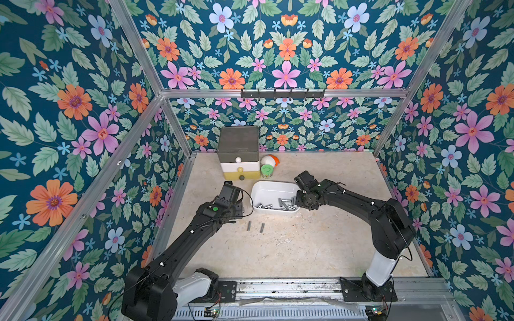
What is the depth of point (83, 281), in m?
0.598
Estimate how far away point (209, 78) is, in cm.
90.3
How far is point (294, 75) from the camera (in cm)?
89.8
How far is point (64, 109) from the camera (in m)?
0.537
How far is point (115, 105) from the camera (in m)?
0.708
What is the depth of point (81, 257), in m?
0.587
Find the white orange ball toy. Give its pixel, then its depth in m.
(270, 159), 1.127 m
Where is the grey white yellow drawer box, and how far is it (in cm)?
(238, 151), 94.2 cm
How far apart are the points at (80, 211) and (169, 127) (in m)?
0.634
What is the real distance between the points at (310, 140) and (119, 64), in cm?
95.6
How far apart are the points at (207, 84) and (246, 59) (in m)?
0.225
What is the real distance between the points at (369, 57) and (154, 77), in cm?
95.0
